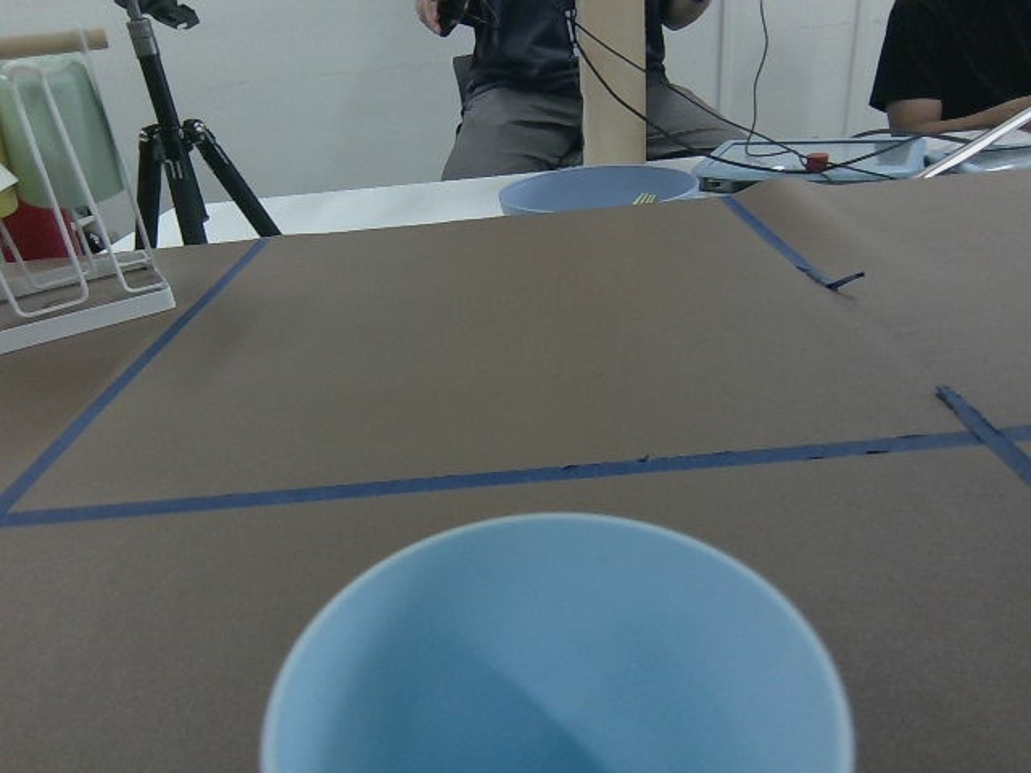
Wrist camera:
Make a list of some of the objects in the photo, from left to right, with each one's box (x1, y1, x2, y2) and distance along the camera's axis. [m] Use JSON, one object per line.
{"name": "white dish rack", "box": [0, 31, 176, 354], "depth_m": 0.481}
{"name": "black tripod", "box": [116, 0, 280, 246], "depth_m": 0.747}
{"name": "blue plastic bowl", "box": [499, 164, 699, 214], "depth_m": 0.821}

